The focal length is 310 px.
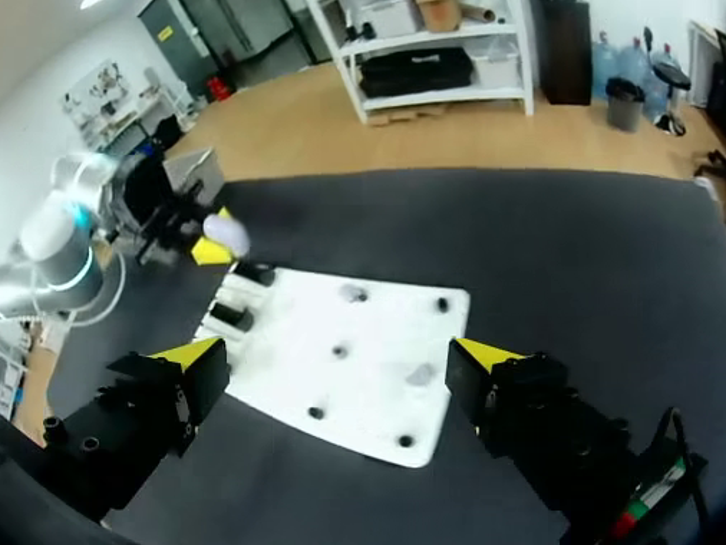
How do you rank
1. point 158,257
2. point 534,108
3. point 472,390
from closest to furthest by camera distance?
point 472,390, point 158,257, point 534,108

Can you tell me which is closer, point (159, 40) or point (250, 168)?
point (250, 168)

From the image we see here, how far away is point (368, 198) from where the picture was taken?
385 millimetres

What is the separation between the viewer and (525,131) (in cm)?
141.5

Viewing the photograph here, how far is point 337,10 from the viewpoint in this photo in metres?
2.249

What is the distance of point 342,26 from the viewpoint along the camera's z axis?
2.348m

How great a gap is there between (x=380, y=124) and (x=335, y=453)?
2012 mm

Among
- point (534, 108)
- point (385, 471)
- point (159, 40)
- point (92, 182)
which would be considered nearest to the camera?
point (385, 471)

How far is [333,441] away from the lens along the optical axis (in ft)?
0.756

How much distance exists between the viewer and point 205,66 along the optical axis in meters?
3.269

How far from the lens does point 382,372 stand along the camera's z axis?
253mm

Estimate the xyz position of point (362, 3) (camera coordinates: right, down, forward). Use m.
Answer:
(0.023, -1.736, 1.401)

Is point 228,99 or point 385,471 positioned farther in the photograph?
point 228,99

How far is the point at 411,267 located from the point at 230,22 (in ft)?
14.395

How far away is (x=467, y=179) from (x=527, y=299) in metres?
0.173

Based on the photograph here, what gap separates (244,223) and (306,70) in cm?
373.8

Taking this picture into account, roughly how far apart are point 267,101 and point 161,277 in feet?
10.730

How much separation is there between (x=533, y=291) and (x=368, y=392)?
171 millimetres

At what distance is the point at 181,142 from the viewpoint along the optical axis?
11.019ft

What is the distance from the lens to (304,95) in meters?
2.662

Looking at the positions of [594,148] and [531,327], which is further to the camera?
[594,148]

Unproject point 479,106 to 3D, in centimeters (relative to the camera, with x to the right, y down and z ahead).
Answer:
(78.2, -105.3, 166.2)

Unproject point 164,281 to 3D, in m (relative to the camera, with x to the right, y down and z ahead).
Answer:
(-0.336, 0.025, 0.440)
